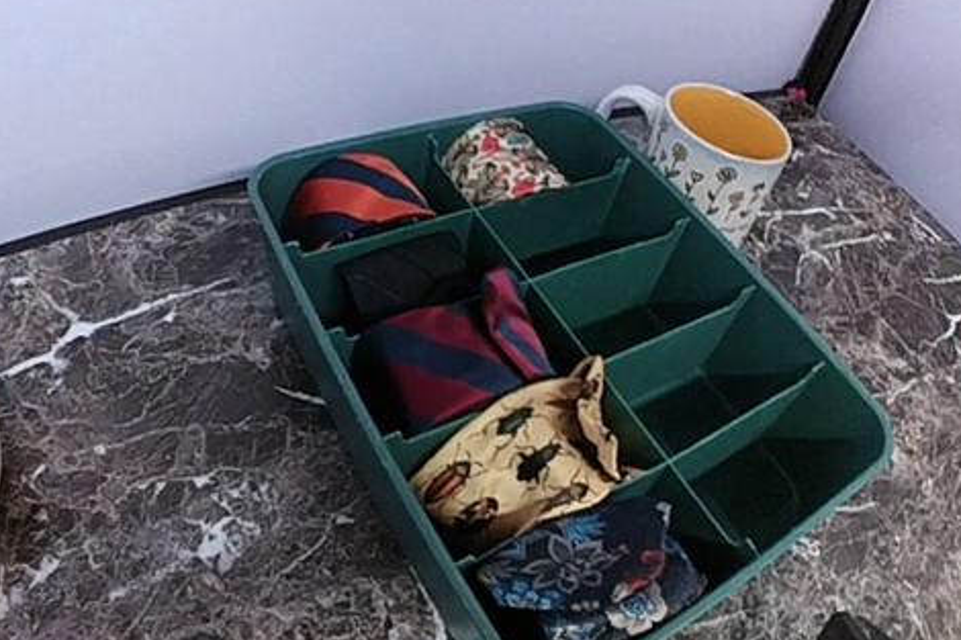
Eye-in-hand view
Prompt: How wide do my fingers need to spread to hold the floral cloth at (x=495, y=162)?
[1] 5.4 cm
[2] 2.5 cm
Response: [1] 5.4 cm

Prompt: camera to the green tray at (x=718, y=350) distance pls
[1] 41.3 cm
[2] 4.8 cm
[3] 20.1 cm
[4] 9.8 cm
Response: [1] 41.3 cm

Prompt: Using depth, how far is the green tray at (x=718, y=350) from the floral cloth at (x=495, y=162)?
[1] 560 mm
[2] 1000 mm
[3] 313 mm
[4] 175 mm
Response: [4] 175 mm

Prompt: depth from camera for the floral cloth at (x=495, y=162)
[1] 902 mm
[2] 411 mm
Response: [2] 411 mm

